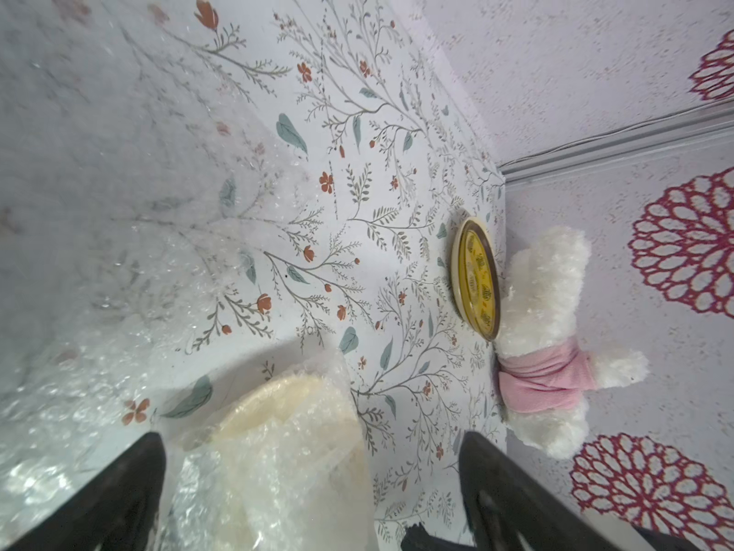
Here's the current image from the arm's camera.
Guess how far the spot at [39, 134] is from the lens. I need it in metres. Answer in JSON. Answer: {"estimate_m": 0.104}
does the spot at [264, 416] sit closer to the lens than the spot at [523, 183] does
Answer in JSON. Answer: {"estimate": true}
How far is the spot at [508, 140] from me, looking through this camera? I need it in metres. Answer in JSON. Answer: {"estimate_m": 0.628}
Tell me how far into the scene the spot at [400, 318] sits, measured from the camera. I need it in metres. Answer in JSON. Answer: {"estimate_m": 0.310}
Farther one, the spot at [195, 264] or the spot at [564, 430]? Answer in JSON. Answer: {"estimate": "spot at [564, 430]"}
